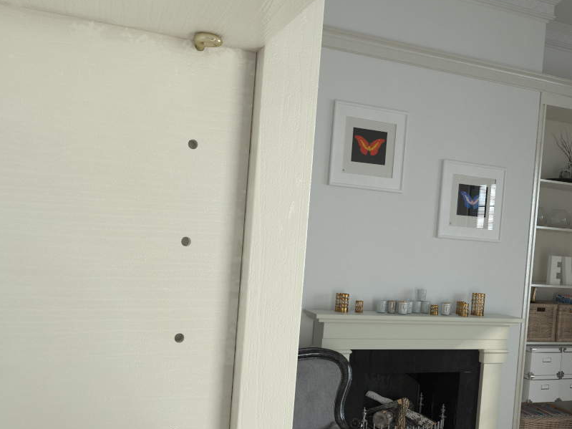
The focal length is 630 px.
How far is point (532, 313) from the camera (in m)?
4.673
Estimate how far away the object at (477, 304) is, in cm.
409.2
